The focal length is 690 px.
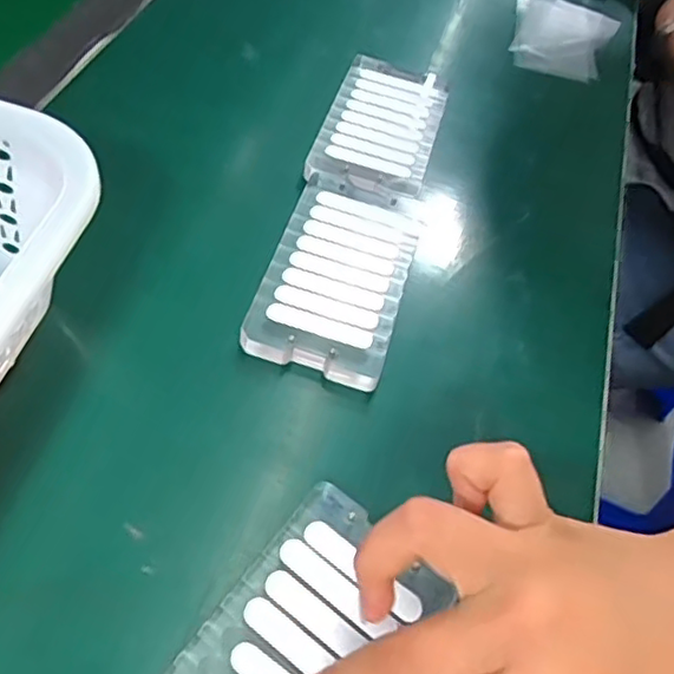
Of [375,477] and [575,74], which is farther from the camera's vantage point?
[575,74]

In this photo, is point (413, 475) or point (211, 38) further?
point (211, 38)

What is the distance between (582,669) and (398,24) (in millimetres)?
440

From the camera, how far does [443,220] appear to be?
0.383 metres

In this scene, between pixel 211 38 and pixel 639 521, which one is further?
pixel 639 521

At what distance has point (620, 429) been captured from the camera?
1129 millimetres

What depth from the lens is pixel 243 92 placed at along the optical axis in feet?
1.447

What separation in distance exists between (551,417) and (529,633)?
152 mm

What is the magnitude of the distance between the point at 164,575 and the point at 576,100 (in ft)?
1.346

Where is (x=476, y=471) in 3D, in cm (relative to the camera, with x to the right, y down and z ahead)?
(4.5, 4.3, 22.7)

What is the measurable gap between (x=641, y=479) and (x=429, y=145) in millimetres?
882

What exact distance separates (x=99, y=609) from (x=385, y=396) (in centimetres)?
14.7

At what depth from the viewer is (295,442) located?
1.011ft

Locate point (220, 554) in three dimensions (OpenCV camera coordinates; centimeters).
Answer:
(-4.6, 8.5, 27.4)

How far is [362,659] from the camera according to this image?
22.1 cm

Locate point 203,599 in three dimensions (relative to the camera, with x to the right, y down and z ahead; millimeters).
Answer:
(-50, 98, 263)

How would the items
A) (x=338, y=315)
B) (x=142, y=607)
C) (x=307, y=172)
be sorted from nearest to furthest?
(x=142, y=607), (x=338, y=315), (x=307, y=172)

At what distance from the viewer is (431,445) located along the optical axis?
1.013ft

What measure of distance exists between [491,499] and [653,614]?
0.054m

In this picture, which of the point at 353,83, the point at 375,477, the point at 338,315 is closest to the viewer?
the point at 375,477

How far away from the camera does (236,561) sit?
273 mm

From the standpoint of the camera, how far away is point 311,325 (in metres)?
0.328

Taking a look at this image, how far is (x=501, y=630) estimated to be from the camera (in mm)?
200
